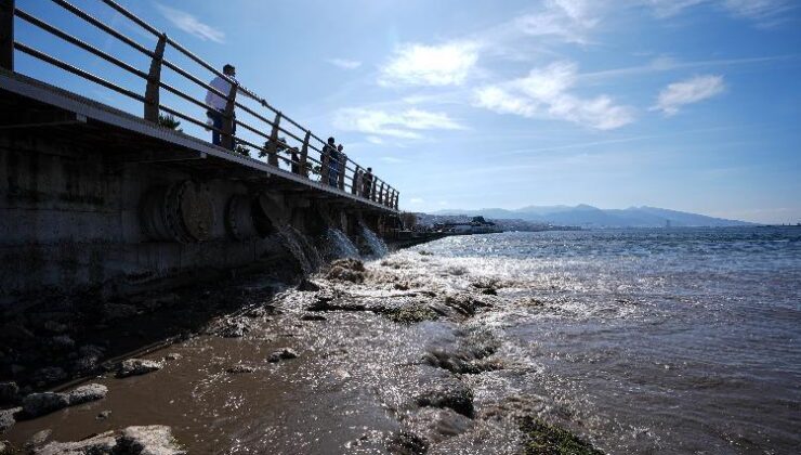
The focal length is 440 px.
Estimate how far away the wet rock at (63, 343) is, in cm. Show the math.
Opposite edges: (51, 342), (75, 342)
Physical span ≈ 28.2 cm
Span in the image = 75 − 51 = 24 px
Distance from the camera = focal length × physical span ÷ span in the image = 440 × 28.2 ÷ 24 = 517.0 cm
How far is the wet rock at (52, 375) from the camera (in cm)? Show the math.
Opposite edges: (34, 375), (67, 374)
Physical span ≈ 32.3 cm
Span in the image = √((67 − 34)² + (375 − 374)²) = 33 px
Distance from the camera = focal length × physical span ÷ span in the image = 440 × 32.3 ÷ 33 = 430.7 cm
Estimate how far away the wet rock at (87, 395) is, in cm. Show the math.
Opposite edges: (67, 398), (108, 388)
Physical span ≈ 37.5 cm
Span in the image = √((108 − 67)² + (398 − 388)²) = 42 px
Distance from the camera = focal length × physical span ÷ span in the image = 440 × 37.5 ÷ 42 = 392.9 cm
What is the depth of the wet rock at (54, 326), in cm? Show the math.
Opposite edges: (43, 323), (69, 329)
Physical span ≈ 33.8 cm
Span in the image = √((69 − 43)² + (329 − 323)²) = 27 px
Distance from the camera = focal length × physical span ÷ span in the image = 440 × 33.8 ÷ 27 = 550.8 cm
